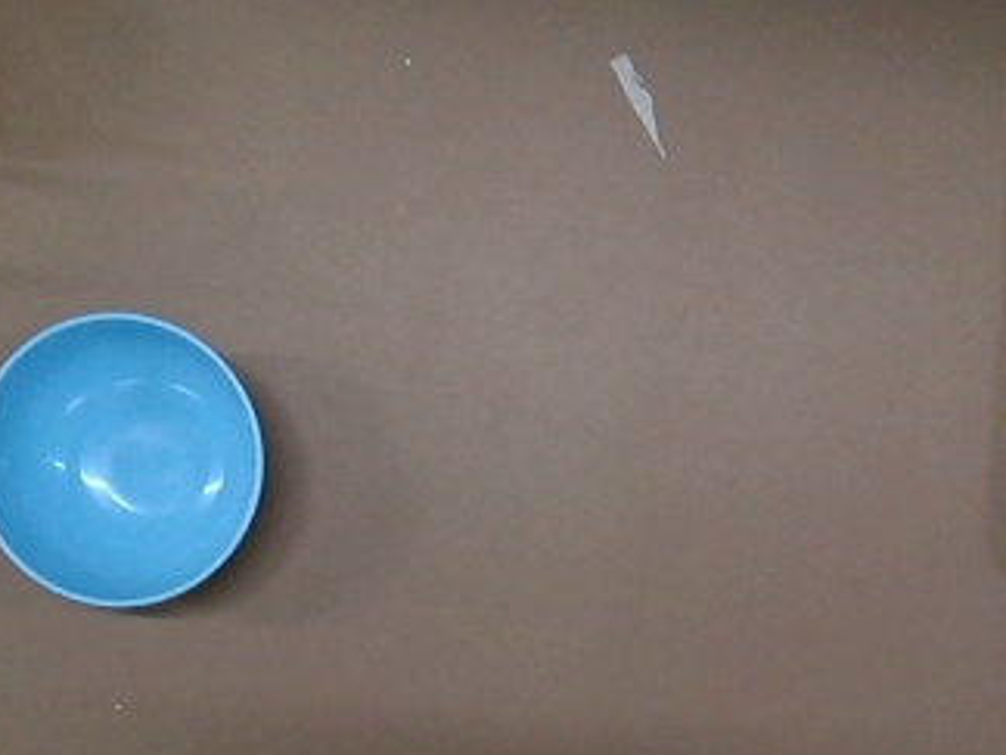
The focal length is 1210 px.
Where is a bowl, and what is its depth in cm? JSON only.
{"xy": [116, 452], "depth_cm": 58.6}
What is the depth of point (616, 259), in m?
0.59
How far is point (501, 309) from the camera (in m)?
0.60
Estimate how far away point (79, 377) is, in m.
0.57
